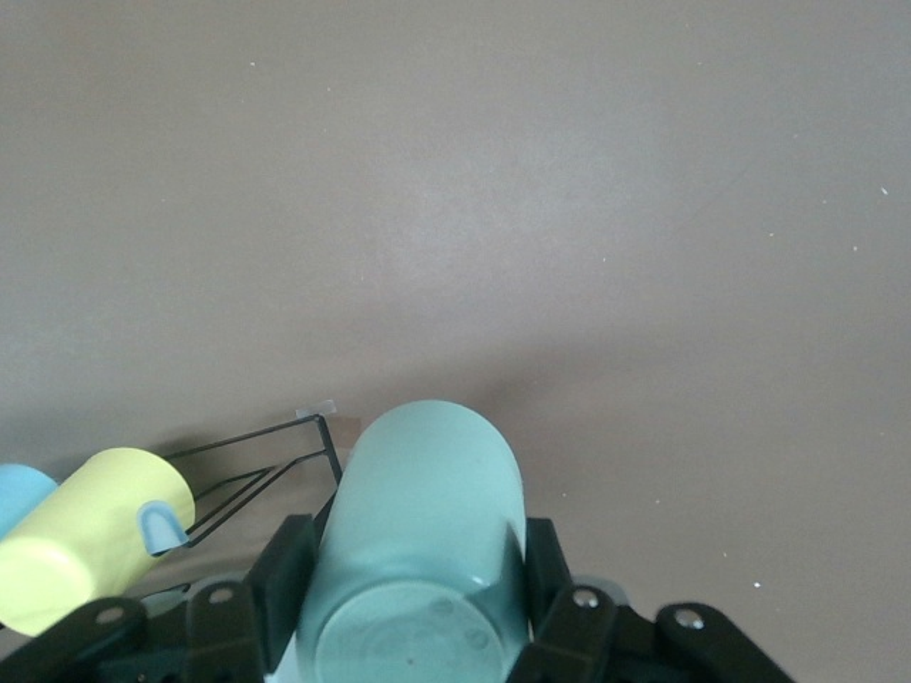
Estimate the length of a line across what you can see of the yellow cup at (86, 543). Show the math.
Real span ≈ 6.7 cm
Opposite edges: (45, 499), (127, 588)
Span in pixels = √((127 - 45)² + (588 - 499)²) = 121 px
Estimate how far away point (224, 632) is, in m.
0.101
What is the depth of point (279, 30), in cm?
38.4
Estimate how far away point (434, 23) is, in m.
0.379
